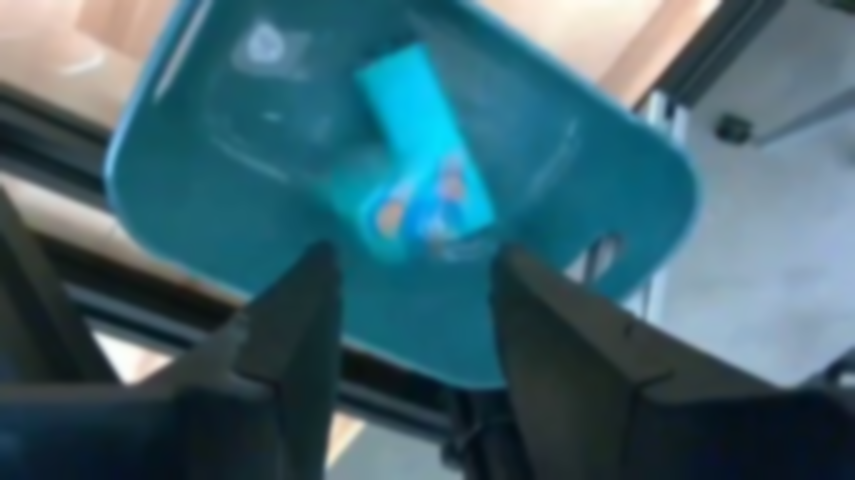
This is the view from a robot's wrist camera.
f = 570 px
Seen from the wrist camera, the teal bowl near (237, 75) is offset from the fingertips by 5.3 cm to the left.
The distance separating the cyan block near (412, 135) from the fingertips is 8.4 cm.
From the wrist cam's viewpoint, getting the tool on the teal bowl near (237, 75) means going up.
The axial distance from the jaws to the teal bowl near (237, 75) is 9.5 cm.
